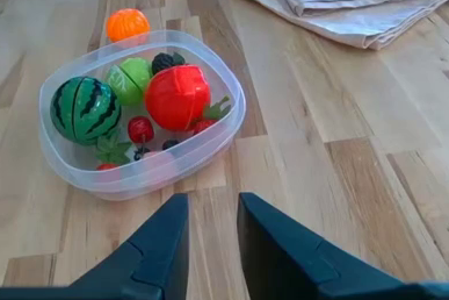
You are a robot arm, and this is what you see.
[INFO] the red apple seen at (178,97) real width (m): 0.055
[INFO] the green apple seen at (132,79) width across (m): 0.040
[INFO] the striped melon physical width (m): 0.057
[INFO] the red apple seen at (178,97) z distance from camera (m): 0.304
